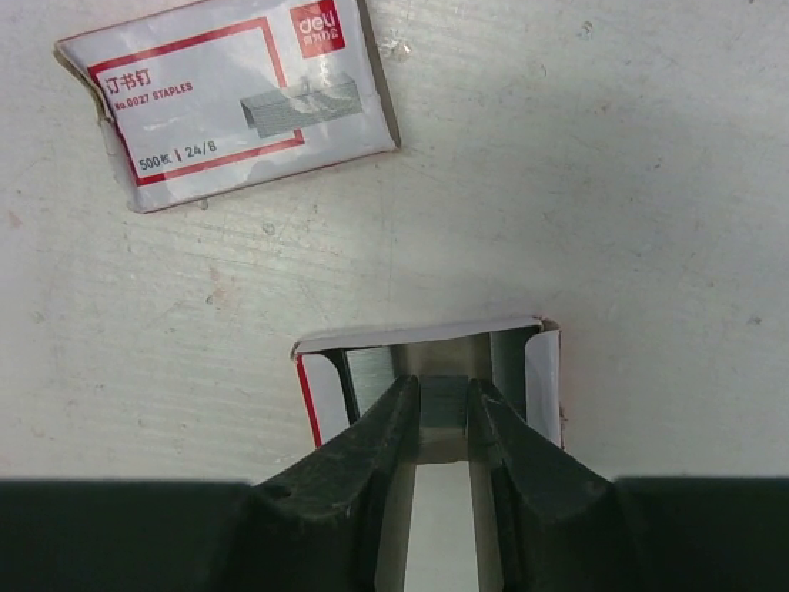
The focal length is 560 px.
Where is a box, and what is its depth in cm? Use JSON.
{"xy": [248, 86], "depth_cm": 12.2}
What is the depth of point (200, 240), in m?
0.146
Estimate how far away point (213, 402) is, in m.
0.163
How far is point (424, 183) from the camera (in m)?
0.141
